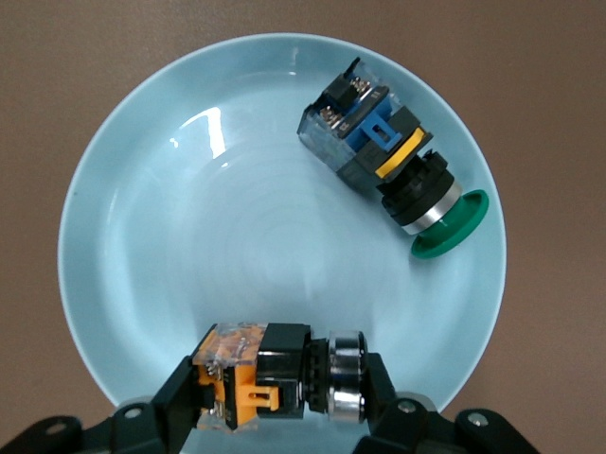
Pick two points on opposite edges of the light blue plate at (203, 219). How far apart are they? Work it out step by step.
Actual size ≈ 18.1 cm
Edge pixels: (63, 217), (503, 222)
Size in the image = √((503 - 63)² + (222 - 217)²) = 440 px
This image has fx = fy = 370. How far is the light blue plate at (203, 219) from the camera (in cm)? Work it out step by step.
Distance from the camera = focal length × actual size / size in the image = 370 × 18.1 / 440 = 15.2 cm
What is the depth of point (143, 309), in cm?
16.4
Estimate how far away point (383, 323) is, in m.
0.17
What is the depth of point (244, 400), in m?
0.13
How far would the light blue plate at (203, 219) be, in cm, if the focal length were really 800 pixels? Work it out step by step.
Distance from the camera = focal length × actual size / size in the image = 800 × 18.1 / 440 = 32.9 cm
